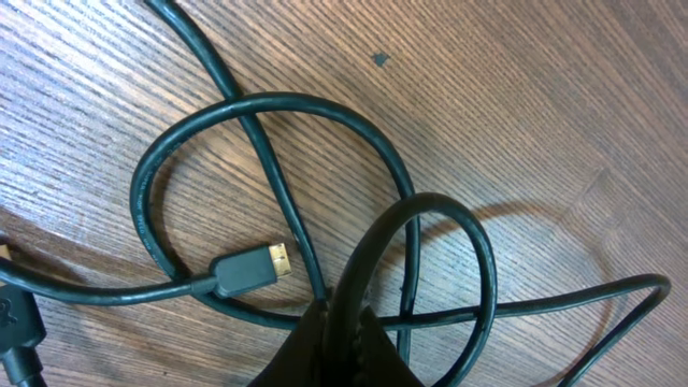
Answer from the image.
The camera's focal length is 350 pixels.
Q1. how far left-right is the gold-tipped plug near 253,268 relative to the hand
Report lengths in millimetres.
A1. Roughly 32 millimetres left for the gold-tipped plug near 253,268.

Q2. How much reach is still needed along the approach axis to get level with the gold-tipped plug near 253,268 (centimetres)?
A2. 3.0 centimetres in the pointing direction.

